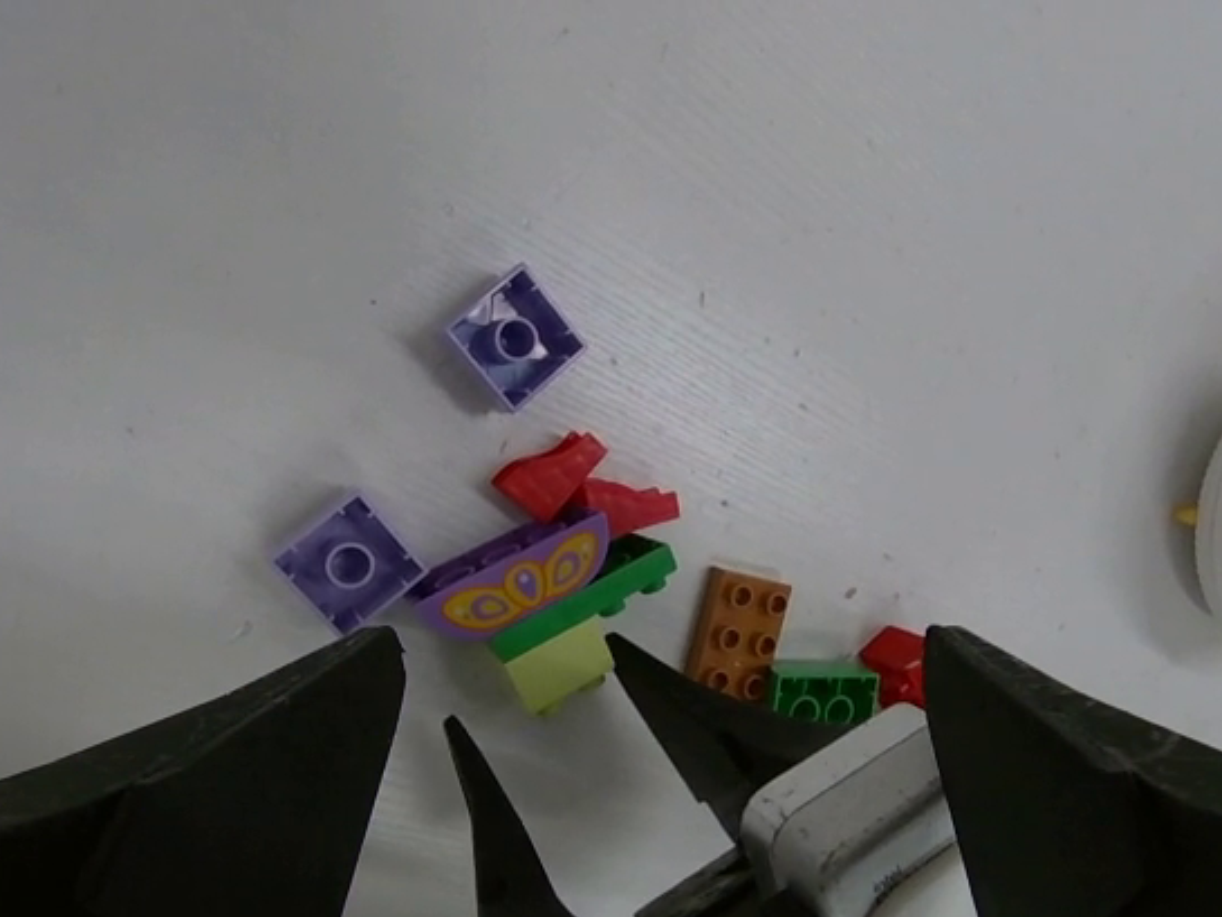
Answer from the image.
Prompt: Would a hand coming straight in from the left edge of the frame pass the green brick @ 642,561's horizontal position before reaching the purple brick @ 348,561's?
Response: no

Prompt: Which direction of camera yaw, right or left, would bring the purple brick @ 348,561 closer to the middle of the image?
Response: left

